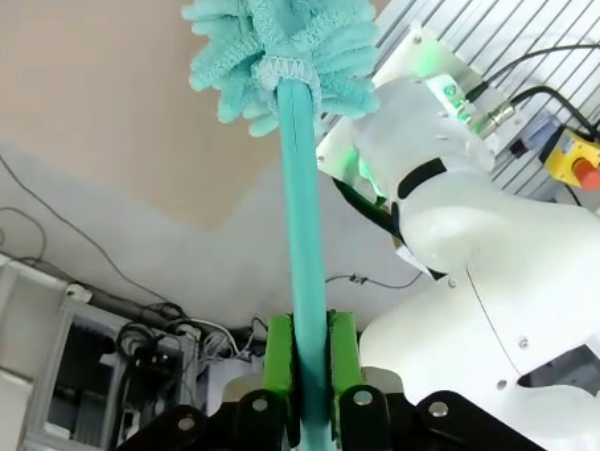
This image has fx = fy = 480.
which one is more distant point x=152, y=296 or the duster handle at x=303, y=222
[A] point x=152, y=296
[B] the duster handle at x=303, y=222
[A] point x=152, y=296

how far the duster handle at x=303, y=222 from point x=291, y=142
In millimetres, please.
23 mm.

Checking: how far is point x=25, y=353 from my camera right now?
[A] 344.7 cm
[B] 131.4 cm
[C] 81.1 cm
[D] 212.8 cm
[D] 212.8 cm

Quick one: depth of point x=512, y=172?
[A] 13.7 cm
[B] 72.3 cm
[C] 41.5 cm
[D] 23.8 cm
[B] 72.3 cm

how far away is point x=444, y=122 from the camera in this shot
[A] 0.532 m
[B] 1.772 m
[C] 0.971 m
[A] 0.532 m

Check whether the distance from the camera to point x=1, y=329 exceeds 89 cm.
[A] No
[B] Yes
[B] Yes

